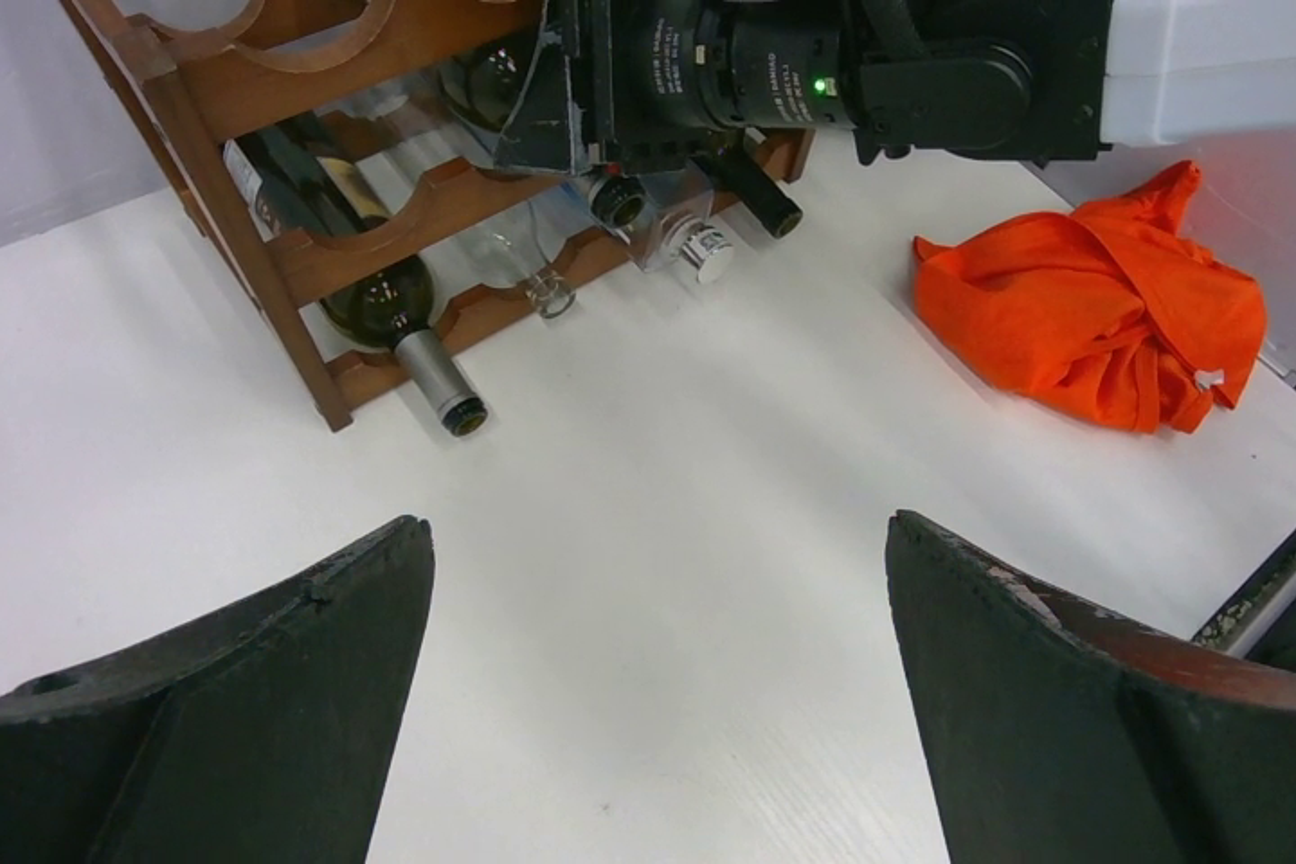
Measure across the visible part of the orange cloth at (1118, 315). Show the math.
Real size ~ 22.7 cm
Endpoints: (964, 360), (1251, 278)
Apparent size = sqrt((1251 - 964)**2 + (360 - 278)**2) = 298 px
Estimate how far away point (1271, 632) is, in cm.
49.7
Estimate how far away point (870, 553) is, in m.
0.505
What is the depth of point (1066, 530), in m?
0.527
